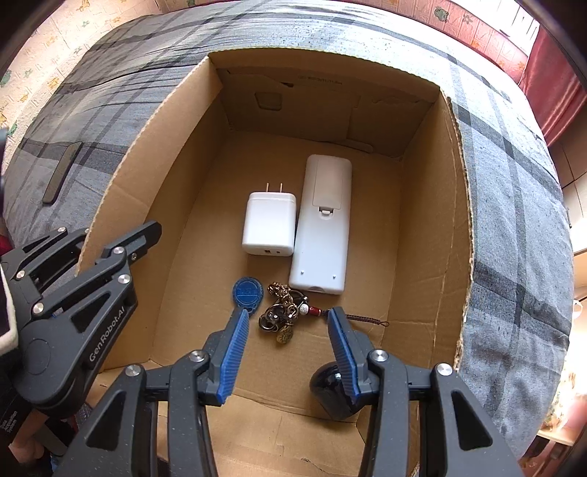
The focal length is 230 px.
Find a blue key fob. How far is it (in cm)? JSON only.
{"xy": [248, 292], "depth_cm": 19.2}
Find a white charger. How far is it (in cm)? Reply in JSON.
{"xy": [269, 224], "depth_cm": 18.3}
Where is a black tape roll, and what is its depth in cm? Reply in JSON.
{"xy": [326, 385], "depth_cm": 14.4}
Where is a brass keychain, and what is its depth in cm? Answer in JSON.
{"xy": [282, 317], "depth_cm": 17.9}
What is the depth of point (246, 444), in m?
0.104
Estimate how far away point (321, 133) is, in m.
0.221
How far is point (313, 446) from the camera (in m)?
0.115
